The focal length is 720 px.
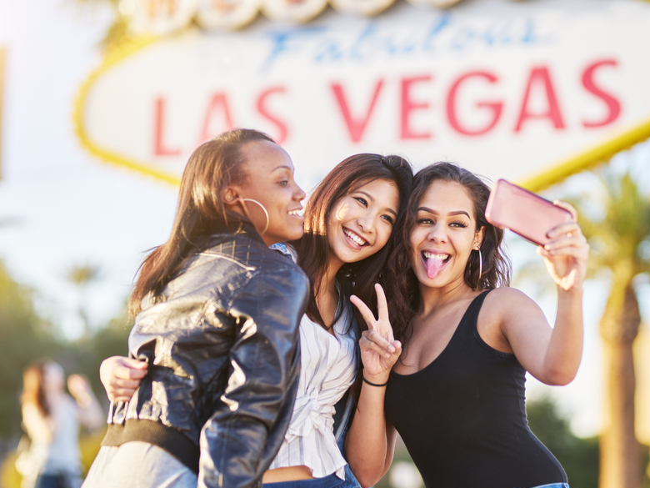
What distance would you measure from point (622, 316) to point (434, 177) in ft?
43.4

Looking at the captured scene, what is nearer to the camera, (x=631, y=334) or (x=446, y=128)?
(x=446, y=128)

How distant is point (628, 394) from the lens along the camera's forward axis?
14.8 metres

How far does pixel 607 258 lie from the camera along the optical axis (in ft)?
48.5

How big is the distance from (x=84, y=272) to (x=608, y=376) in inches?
1312

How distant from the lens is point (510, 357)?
2523 millimetres

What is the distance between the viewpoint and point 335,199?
296 centimetres

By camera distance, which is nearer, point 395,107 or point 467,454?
point 467,454

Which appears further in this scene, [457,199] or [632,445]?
[632,445]

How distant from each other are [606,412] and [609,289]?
2.89 m

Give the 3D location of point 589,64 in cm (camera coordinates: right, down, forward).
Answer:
(279, -189, 757)

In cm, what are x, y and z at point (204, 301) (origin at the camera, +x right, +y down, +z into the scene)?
(-33, 16, 197)

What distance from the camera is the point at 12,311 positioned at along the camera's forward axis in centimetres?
2971

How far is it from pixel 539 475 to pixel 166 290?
138 centimetres

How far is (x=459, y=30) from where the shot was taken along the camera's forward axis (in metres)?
8.33

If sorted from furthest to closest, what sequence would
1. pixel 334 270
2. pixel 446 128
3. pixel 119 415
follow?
pixel 446 128 → pixel 334 270 → pixel 119 415

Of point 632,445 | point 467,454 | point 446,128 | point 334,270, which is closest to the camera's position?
point 467,454

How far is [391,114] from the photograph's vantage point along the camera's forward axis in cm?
838

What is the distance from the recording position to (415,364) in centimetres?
271

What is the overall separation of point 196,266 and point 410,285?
123 cm

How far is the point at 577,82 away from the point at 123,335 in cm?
2771

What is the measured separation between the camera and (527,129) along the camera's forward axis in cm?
771

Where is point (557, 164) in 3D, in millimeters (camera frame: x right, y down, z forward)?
(2416, -821, 7450)
